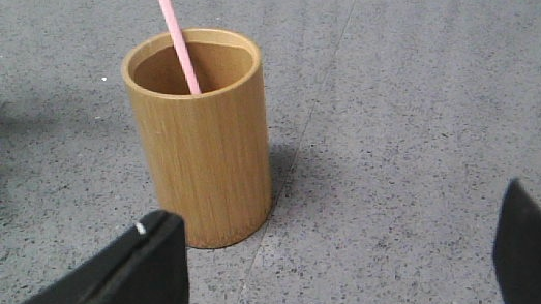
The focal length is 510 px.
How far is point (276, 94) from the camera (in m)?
0.50
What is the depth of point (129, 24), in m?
0.61
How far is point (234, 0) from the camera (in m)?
0.67
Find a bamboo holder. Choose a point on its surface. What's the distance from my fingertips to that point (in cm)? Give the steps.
Where the fingertips would meet: pixel (340, 243), depth ≈ 11.7 cm
Bamboo holder: pixel (205, 142), depth ≈ 30.0 cm
Forward = object depth - fingertip depth = 30.0 - 11.7 = 18.3 cm
Right of the fingertips ≈ -7.5 cm
Down from the fingertips ≈ -0.9 cm
Straight-line distance = sqrt(forward^2 + right^2 + down^2) = sqrt(18.3^2 + (-7.5)^2 + (-0.9)^2) = 19.8 cm
